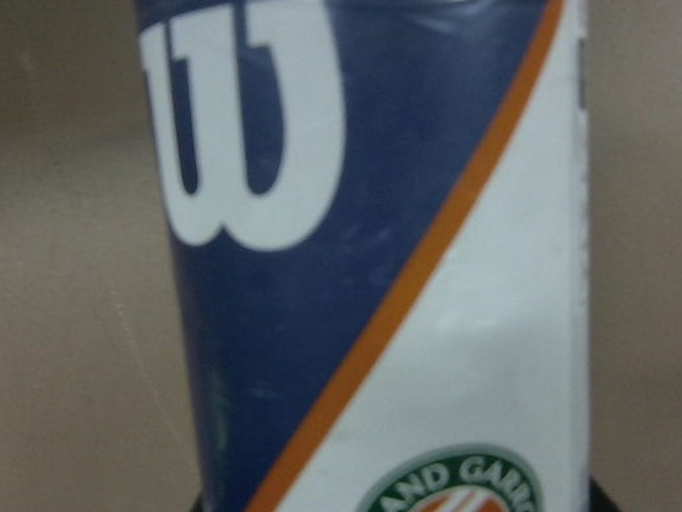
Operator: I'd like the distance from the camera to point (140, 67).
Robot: 17.8 centimetres
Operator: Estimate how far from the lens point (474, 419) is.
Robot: 10.1 centimetres
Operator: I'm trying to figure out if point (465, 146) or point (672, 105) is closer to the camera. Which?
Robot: point (465, 146)
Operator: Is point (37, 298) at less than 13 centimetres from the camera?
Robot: no
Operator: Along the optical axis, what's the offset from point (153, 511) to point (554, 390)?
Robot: -6.1 centimetres
